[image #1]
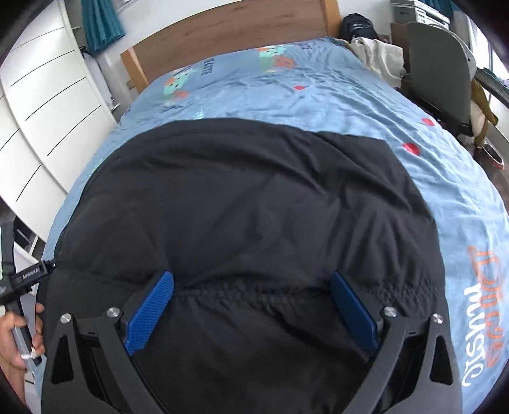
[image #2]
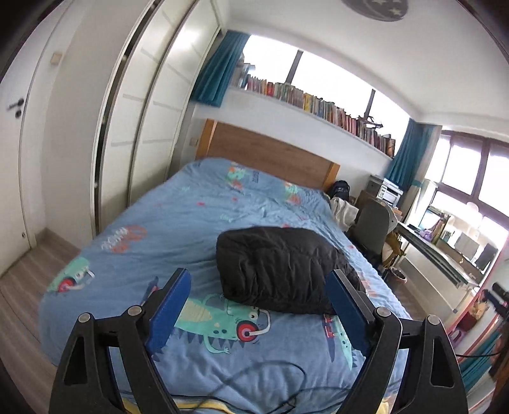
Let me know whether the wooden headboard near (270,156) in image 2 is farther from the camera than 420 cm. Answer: no
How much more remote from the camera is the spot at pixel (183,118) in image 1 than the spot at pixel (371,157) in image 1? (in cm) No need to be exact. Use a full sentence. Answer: The depth gap between the spot at pixel (371,157) in image 1 and the farther spot at pixel (183,118) in image 1 is 44 cm.
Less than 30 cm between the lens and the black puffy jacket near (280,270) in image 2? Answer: no
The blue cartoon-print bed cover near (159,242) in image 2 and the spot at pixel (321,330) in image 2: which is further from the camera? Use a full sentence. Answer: Between the spot at pixel (321,330) in image 2 and the blue cartoon-print bed cover near (159,242) in image 2, the one that lies farther from the camera is the blue cartoon-print bed cover near (159,242) in image 2.
